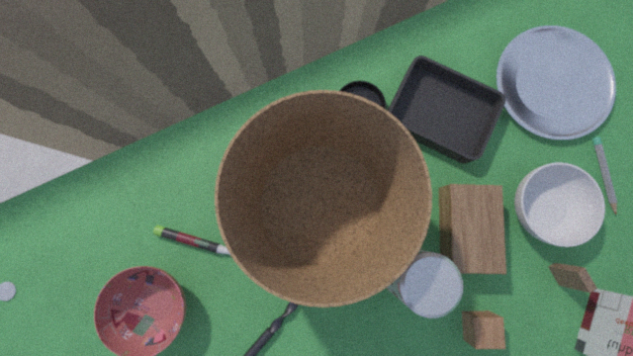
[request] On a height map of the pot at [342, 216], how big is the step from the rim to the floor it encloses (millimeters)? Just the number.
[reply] 160
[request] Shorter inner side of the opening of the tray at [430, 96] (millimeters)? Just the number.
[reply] 98
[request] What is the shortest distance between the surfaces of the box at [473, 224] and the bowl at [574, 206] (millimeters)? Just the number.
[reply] 24
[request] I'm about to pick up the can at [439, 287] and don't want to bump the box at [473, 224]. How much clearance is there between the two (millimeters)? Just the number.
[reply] 19
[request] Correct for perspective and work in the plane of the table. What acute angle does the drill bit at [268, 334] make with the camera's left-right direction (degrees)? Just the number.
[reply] 48
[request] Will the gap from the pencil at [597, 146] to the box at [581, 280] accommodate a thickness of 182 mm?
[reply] No
